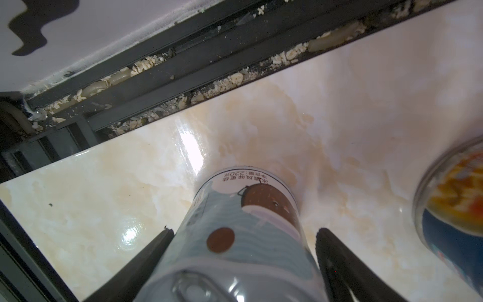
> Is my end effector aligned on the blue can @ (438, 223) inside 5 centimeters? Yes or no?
No
